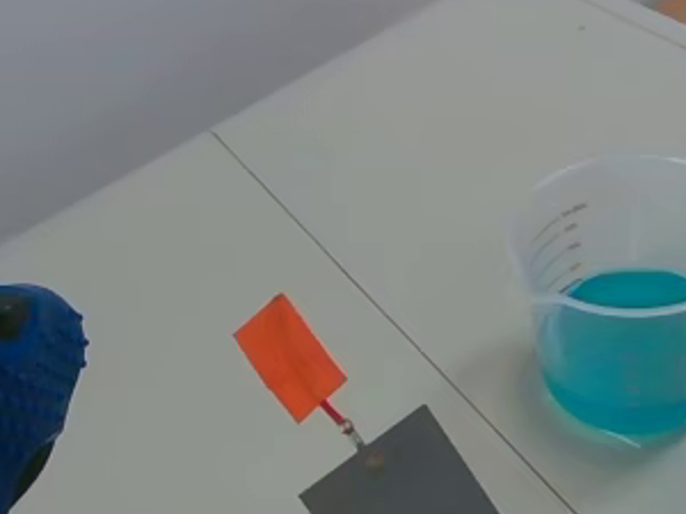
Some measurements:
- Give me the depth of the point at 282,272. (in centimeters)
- 50.1 cm
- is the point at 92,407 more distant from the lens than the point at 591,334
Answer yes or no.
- Yes
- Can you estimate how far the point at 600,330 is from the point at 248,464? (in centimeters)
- 17.5 cm
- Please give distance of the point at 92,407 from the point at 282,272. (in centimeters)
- 12.4 cm
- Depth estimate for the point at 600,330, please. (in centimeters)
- 33.2 cm
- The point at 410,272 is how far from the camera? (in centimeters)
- 47.5 cm
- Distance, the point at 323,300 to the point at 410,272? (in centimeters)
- 4.8 cm
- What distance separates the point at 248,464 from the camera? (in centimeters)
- 41.3 cm
